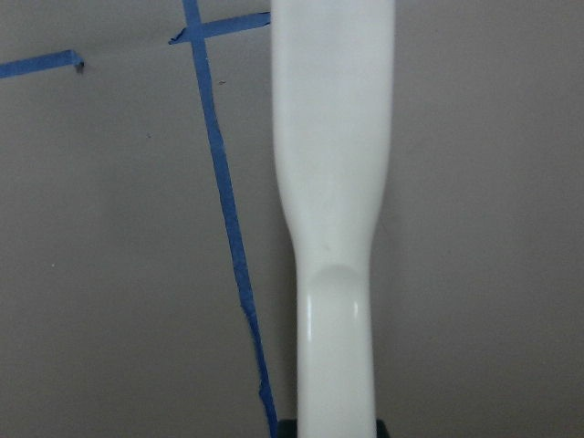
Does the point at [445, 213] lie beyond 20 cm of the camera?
yep
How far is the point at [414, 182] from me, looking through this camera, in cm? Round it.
Roughly 30 cm from the viewpoint.
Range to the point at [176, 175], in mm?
298 mm, roughly.
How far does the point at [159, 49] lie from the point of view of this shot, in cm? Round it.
It's about 29 cm away.
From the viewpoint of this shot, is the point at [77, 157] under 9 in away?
nope
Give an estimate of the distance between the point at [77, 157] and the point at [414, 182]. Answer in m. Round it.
My estimate is 0.24 m.
